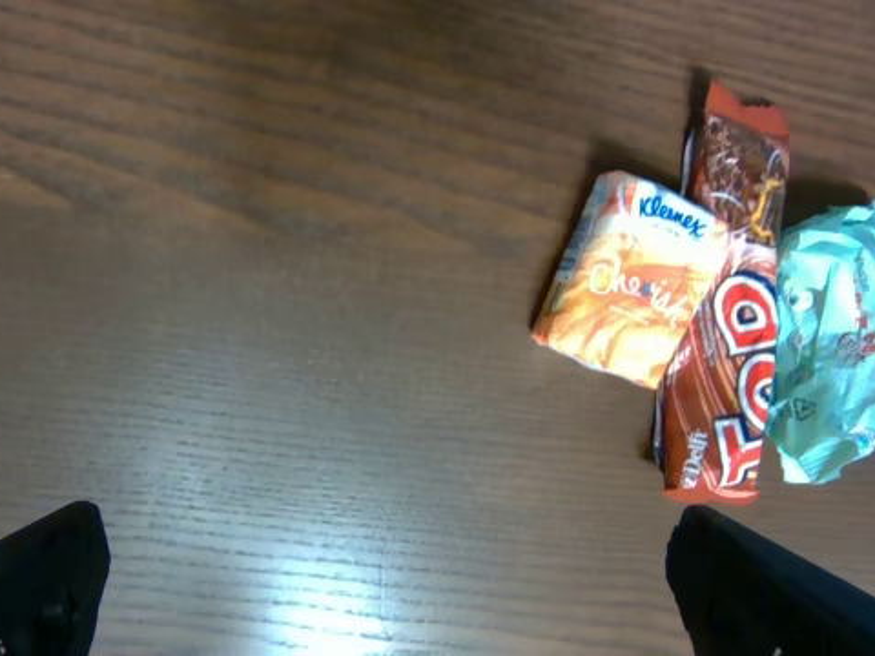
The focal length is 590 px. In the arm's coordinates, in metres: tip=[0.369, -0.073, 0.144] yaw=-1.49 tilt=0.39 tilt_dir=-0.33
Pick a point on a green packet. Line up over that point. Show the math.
Green packet: at (841, 299)
Spot straight below the gripper: (324, 372)
Gap right in the image ≈ 0.206 m
Gap up in the image ≈ 0.032 m
Image right, in the arm's axes = (cos(yaw), sin(yaw)) = (cos(-1.49), sin(-1.49)) = (0.081, -0.997)
Image up, in the arm's axes = (-sin(yaw), cos(yaw)) = (0.997, 0.081)
Move = gap right × image right + gap up × image up = 0.206 × (0.081, -0.997) + 0.032 × (0.997, 0.081) = (0.049, -0.203) m
Goal = tip + move = (0.369, -0.073) + (0.049, -0.203) = (0.418, -0.276) m
Distance to move = √(0.049² + (-0.203)²) = 0.209 m
Lined up before moving (within 0.02 m)? 0.209 ≥ 0.02, so no
